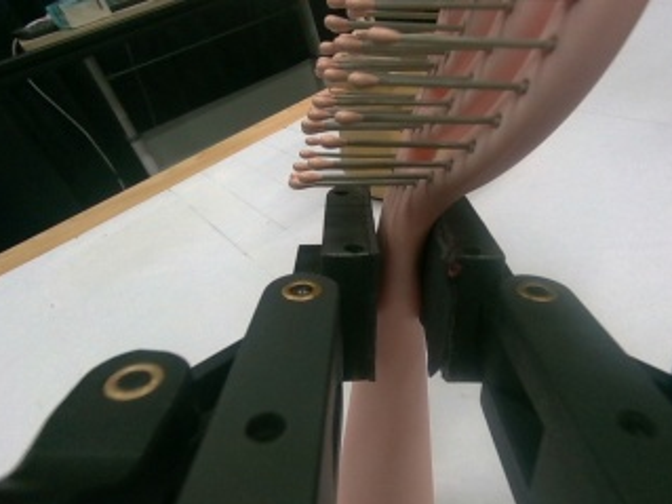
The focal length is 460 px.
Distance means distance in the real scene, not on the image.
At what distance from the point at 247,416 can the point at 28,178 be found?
1709mm

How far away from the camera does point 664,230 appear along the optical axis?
0.671 ft

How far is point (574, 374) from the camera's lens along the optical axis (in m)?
0.057

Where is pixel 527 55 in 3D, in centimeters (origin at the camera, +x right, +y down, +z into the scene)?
(3.0, -3.0, 6.9)

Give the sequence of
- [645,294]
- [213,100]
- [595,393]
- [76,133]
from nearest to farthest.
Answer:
[595,393], [645,294], [76,133], [213,100]

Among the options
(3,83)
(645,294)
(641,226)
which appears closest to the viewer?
(645,294)

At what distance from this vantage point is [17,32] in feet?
4.295

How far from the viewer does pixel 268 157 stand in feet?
1.306

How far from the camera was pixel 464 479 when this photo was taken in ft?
0.483

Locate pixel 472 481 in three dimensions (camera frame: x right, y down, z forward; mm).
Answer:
(45, 75, 146)

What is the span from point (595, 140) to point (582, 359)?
27.1cm

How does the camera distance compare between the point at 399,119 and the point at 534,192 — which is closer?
the point at 399,119

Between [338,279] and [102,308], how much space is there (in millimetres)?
246

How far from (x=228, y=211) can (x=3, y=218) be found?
1.559 m

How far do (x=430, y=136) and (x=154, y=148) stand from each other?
67.66 inches

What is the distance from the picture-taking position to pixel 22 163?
4.723ft

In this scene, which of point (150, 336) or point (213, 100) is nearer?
point (150, 336)

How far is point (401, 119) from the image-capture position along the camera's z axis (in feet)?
0.284

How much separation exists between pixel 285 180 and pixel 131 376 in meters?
0.298

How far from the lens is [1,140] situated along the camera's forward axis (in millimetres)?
1399

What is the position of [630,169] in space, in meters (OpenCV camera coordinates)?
(0.167, -0.047, 0.247)

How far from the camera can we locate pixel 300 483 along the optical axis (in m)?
0.046

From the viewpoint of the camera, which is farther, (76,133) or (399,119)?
(76,133)
